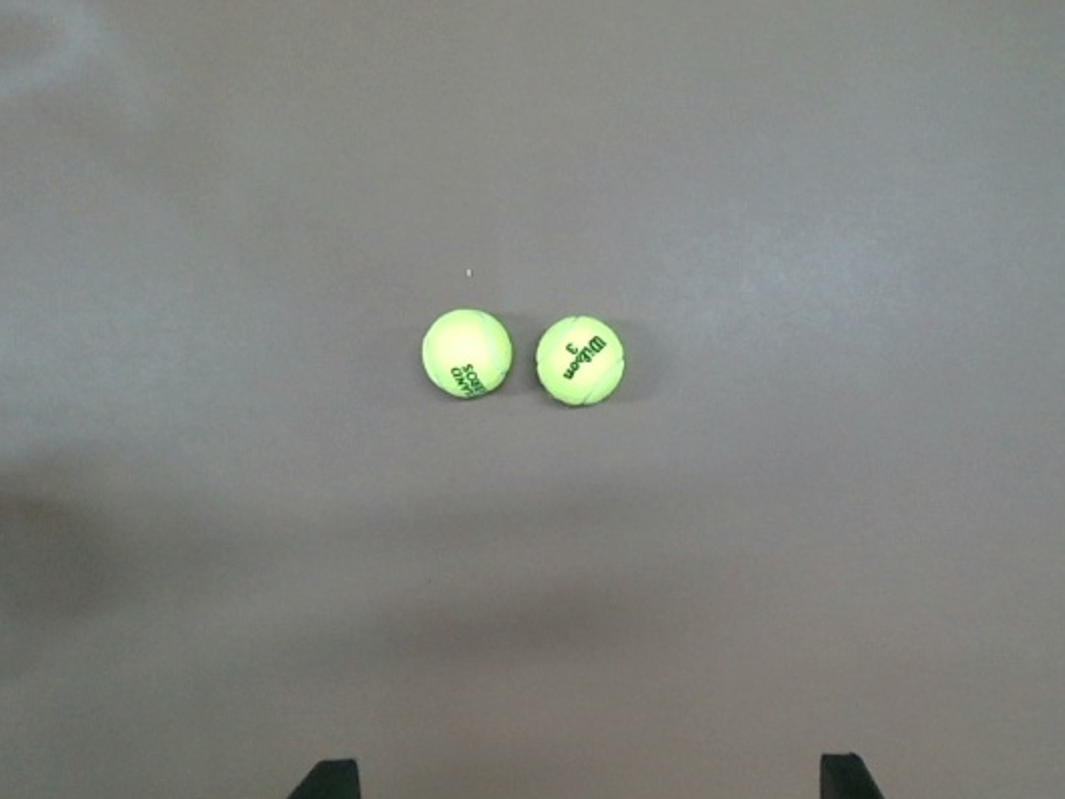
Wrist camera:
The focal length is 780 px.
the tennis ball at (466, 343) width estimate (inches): 2.6
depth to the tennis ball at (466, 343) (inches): 22.9
